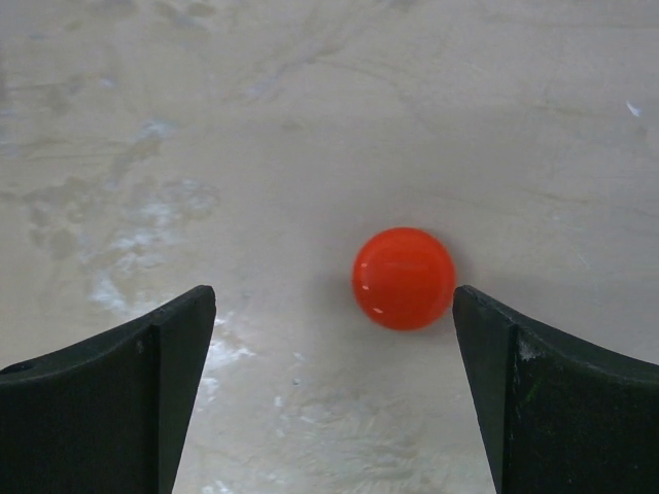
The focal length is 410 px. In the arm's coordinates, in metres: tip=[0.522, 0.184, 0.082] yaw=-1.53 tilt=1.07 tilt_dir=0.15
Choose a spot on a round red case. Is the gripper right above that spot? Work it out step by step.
Round red case: at (404, 277)
Going straight down, the gripper lands at: (353, 300)
Error right in the image ≈ 0.024 m
Error up in the image ≈ 0.010 m
Image right, in the arm's axes = (cos(yaw), sin(yaw)) = (cos(-1.53), sin(-1.53)) = (0.041, -0.999)
Image up, in the arm's axes = (-sin(yaw), cos(yaw)) = (0.999, 0.041)
Move = error right × image right + error up × image up = 0.024 × (0.041, -0.999) + 0.010 × (0.999, 0.041) = (0.011, -0.024) m
New position = tip + move = (0.522, 0.184) + (0.011, -0.024) = (0.533, 0.160) m
Distance to move = √(0.011² + (-0.024)²) = 0.026 m
Lined up (within 0.02 m)? 0.026 ≥ 0.02, so no
